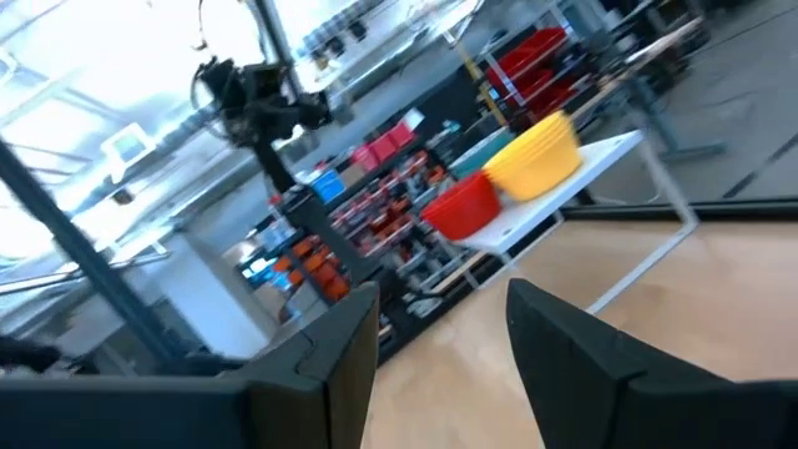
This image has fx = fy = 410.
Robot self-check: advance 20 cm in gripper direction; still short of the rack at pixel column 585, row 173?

yes

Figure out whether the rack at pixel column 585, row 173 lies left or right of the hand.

right

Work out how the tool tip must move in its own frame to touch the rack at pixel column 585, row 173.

19.8 cm to the right, then 4.8 cm down, then 35.5 cm forward

